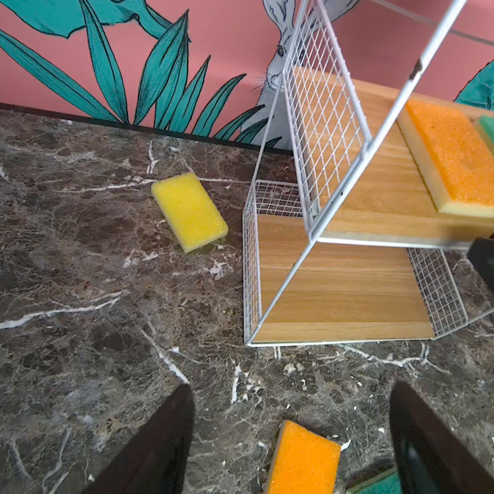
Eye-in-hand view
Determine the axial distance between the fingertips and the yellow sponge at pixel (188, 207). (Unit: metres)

Around 0.350 metres forward.

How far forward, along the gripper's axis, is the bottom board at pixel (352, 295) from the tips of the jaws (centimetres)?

30.4 centimetres more.

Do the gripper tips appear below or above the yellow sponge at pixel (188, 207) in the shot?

The gripper tips appear below the yellow sponge at pixel (188, 207) in the shot.

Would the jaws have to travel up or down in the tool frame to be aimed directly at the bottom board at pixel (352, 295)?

It's down.

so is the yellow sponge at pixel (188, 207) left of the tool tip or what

yes

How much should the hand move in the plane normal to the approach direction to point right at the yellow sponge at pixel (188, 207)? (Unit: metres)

Shift 0.153 metres left and 0.085 metres down.

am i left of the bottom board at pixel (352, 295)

yes

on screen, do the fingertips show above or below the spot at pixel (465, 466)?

In the image, the fingertips are above the spot at pixel (465, 466).

